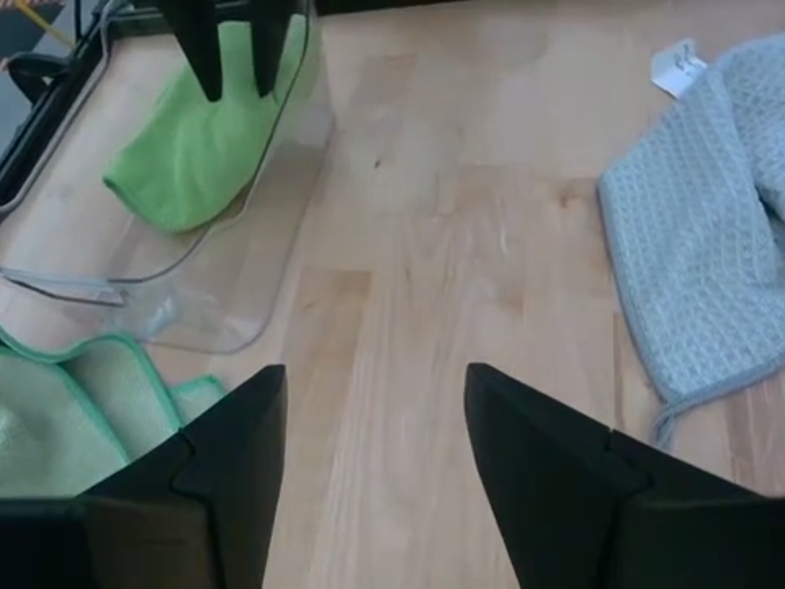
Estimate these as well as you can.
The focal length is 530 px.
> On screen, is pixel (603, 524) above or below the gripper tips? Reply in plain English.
In the shot, pixel (603, 524) is below the gripper tips.
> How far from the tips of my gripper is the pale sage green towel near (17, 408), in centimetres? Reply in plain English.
The pale sage green towel near (17, 408) is located 28.1 centimetres from the end effector's fingertips.
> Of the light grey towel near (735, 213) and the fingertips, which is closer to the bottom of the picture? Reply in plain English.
The fingertips are nearer the bottom of the picture than the light grey towel near (735, 213).
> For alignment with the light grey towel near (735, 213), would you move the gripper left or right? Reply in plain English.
With respect to the fingers, the light grey towel near (735, 213) is located on the right.
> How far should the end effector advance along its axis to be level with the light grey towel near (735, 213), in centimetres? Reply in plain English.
Looking down the gripper's axis, the fingertips are behind the light grey towel near (735, 213) by 17.2 centimetres.
